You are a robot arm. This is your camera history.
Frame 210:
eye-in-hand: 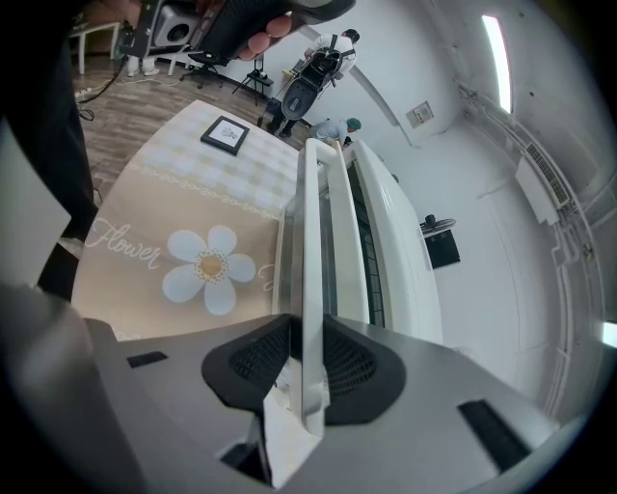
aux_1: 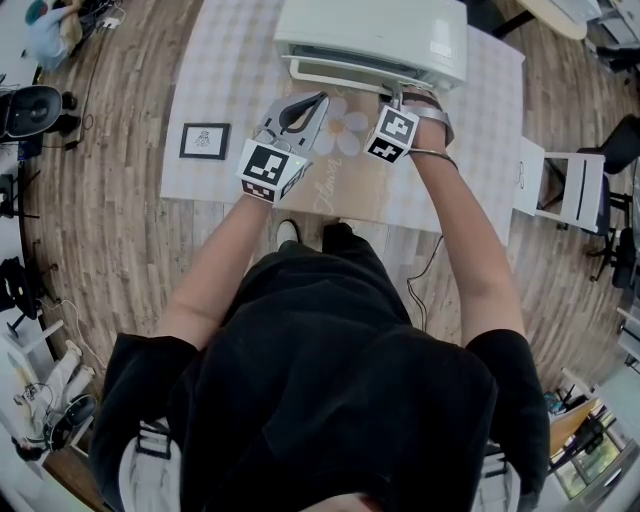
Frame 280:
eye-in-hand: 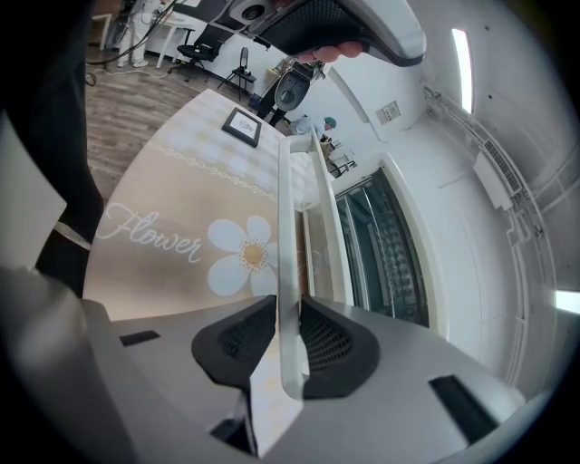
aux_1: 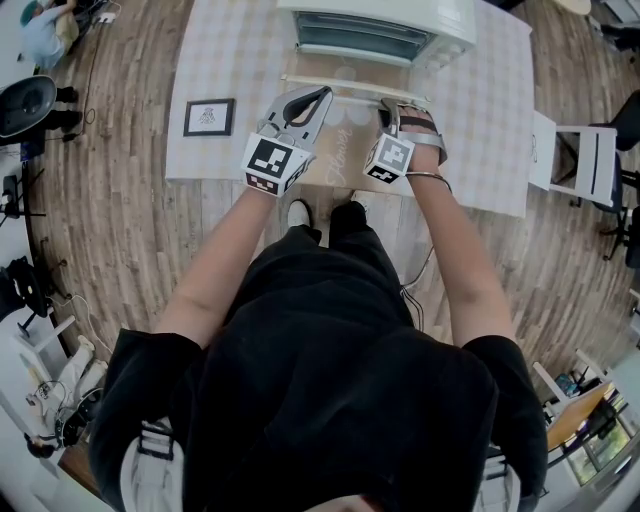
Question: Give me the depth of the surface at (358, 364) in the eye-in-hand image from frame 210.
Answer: I'd say 60 millimeters.

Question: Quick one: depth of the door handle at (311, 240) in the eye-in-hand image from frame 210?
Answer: Its depth is about 113 millimeters.

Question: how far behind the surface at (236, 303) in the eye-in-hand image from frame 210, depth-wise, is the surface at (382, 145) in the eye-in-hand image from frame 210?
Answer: 2484 millimeters more distance.

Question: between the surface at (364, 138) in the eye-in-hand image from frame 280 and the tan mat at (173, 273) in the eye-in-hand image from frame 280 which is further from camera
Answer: The surface at (364, 138) in the eye-in-hand image from frame 280 is the more distant one.

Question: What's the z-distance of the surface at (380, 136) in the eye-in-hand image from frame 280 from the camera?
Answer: 2693 millimeters or so.

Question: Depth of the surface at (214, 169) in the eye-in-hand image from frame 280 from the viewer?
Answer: That's 251 millimeters.

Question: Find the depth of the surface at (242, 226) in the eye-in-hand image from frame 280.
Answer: Looks like 259 millimeters.

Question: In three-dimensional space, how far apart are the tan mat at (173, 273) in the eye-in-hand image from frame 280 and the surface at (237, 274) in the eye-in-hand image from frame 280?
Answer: Best guess: 102 millimeters.

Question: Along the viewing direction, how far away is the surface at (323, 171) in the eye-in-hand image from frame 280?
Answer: Looks like 141 millimeters.

